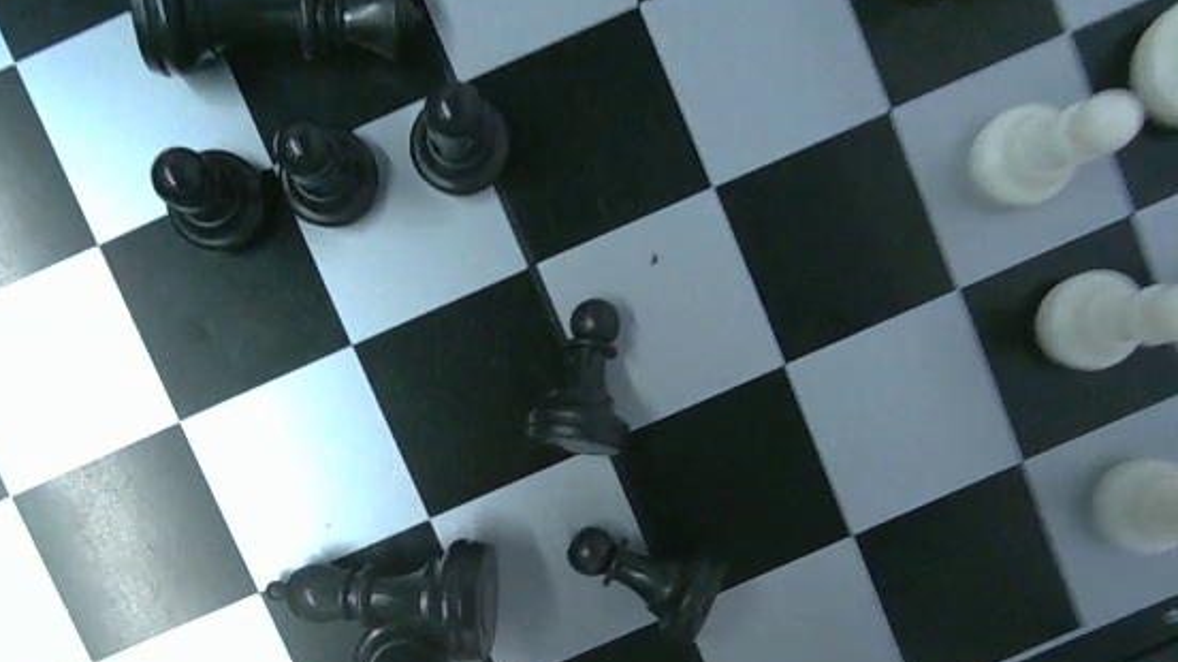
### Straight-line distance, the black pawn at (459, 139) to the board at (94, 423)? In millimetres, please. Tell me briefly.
Going straight from the black pawn at (459, 139) to the board at (94, 423) covers 76 millimetres.

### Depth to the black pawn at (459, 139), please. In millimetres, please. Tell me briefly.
Looking through the camera, the black pawn at (459, 139) is about 117 millimetres away.

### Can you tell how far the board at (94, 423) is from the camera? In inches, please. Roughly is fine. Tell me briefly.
The board at (94, 423) sits 5 inches from the camera.

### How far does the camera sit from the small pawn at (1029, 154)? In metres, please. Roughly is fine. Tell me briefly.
The depth of the small pawn at (1029, 154) is 0.13 metres.

